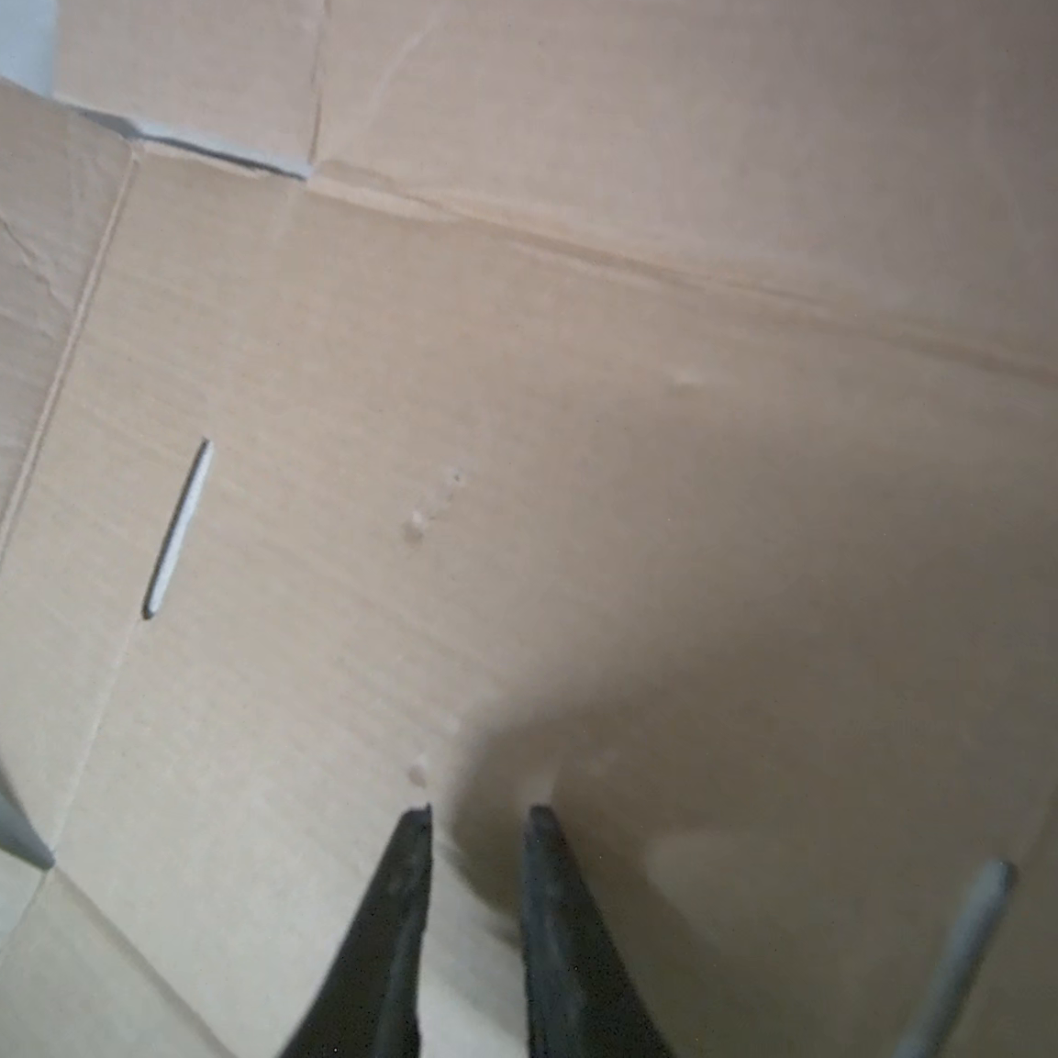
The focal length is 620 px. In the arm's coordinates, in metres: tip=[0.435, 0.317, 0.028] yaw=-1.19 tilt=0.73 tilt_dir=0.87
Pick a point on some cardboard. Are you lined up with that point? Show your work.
Cardboard: at (702, 559)
Spot straight below the gripper: (491, 833)
Error right in the picture: about 0.036 m
Error up in the picture: about 0.042 m
Picture right, in the arm's axes = (cos(yaw), sin(yaw)) = (cos(-1.19), sin(-1.19)) = (0.372, -0.928)
Picture up, in the arm's axes = (-sin(yaw), cos(yaw)) = (0.928, 0.372)
Move = error right * picture right + error up * picture up = 0.036 * (0.372, -0.928) + 0.042 * (0.928, 0.372) = (0.052, -0.018) m
Goal = tip + move = (0.435, 0.317) + (0.052, -0.018) = (0.487, 0.299) m
Length of the move = sqrt(0.052^2 + (-0.018)^2) = 0.055 m
Lined up (within 0.02 m)? 0.055 >= 0.02, so no
